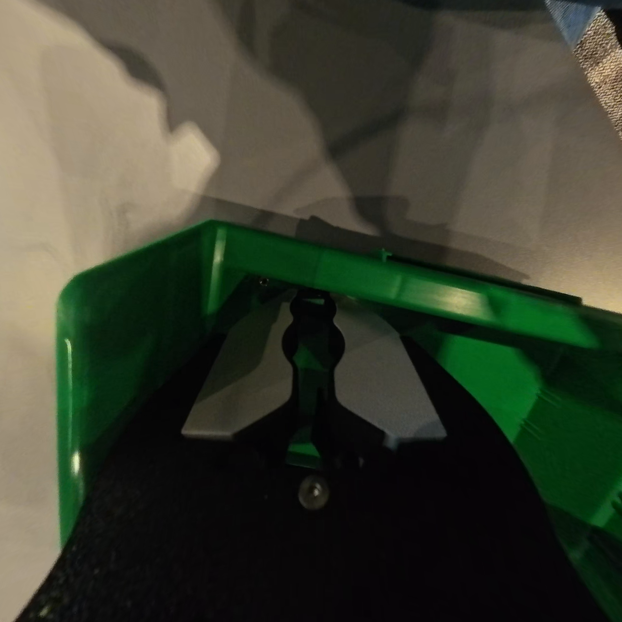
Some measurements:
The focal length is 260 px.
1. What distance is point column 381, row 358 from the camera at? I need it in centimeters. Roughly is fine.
approximately 9cm
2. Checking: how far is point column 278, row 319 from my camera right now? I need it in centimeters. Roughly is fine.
approximately 10cm
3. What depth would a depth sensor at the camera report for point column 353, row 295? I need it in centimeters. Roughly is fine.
approximately 10cm
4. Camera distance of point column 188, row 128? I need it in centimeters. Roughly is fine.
approximately 13cm
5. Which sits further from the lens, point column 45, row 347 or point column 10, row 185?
point column 45, row 347
